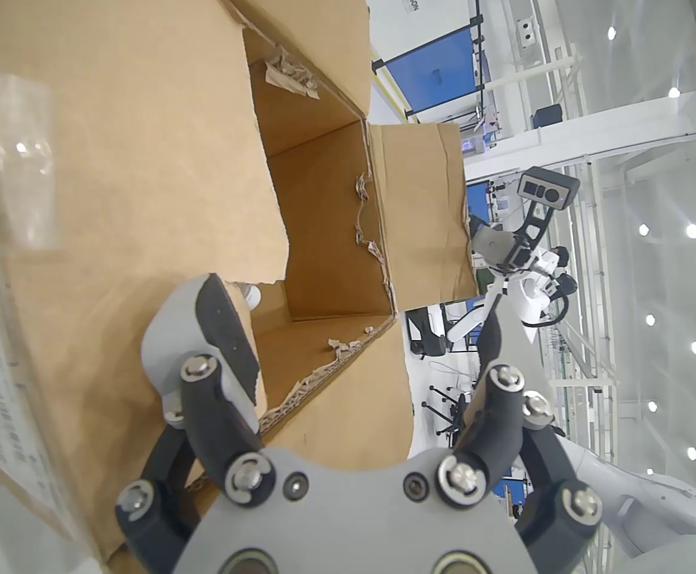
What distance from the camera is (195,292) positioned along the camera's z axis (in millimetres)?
98

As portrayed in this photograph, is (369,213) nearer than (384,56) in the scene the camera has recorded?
Yes

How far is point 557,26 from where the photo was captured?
14.473 feet

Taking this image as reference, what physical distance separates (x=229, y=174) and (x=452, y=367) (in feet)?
14.015

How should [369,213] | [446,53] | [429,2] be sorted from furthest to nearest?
1. [446,53]
2. [429,2]
3. [369,213]

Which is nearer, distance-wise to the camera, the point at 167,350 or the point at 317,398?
the point at 167,350

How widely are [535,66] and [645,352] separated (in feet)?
19.187

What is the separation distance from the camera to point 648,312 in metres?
4.886

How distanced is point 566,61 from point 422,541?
7110 mm

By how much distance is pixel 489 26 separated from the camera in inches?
181.54

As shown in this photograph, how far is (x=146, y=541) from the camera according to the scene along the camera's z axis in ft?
0.204

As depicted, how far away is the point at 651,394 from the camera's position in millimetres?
5023

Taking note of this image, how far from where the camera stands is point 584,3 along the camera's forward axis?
4.111m

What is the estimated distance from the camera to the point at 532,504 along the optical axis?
68 millimetres

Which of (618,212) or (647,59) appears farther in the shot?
(618,212)

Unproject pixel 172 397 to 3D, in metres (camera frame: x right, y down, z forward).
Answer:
(-0.051, 0.032, 0.083)

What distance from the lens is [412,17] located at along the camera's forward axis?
2.327 meters

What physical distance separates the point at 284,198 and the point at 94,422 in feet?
1.129

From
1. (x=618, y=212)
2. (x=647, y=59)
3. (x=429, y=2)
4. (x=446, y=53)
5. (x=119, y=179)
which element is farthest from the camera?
(x=618, y=212)

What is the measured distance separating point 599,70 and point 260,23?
22.967ft

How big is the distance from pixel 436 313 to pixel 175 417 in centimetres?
289.3

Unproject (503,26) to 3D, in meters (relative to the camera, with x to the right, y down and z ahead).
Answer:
(2.684, -4.551, 4.566)

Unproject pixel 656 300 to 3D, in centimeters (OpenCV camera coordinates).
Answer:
(554.7, 24.4, 464.3)
